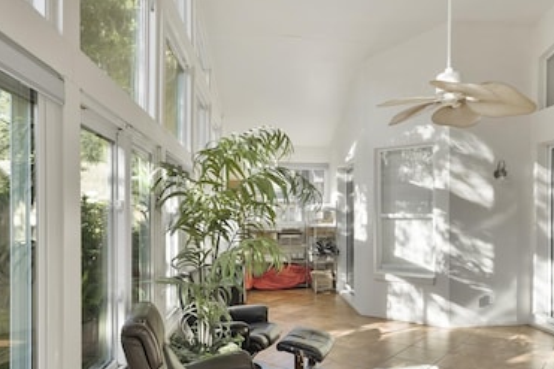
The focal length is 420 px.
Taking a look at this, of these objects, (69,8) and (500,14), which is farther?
(500,14)

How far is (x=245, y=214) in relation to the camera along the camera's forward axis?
3238mm

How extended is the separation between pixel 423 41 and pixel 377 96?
3.07 feet

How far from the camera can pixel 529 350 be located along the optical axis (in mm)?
4015

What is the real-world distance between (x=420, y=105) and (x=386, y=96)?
10.1 feet

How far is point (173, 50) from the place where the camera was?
3767mm

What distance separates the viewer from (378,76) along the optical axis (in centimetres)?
600

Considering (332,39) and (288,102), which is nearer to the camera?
(332,39)

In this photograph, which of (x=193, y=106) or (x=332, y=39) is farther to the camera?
(x=332, y=39)

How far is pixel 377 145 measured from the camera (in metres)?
5.92

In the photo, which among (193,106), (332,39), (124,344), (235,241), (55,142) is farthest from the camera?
(332,39)

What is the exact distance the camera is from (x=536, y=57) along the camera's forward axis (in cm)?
513

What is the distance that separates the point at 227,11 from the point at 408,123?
264cm

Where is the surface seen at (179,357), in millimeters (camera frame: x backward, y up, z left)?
(-2883, -1185, 644)

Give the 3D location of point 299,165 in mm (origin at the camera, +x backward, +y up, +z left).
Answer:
(-9952, 424, -580)

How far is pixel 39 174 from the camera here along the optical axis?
1.51 metres

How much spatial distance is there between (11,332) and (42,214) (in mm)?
384

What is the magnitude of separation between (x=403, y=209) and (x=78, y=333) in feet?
15.7

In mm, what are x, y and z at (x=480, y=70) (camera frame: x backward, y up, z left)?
(-5197, 1420, -2576)

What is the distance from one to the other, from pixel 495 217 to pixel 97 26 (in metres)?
4.72

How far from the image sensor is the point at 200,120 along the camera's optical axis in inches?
232

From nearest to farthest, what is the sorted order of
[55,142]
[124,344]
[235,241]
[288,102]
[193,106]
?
[55,142], [124,344], [235,241], [193,106], [288,102]

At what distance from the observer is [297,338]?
11.1 feet
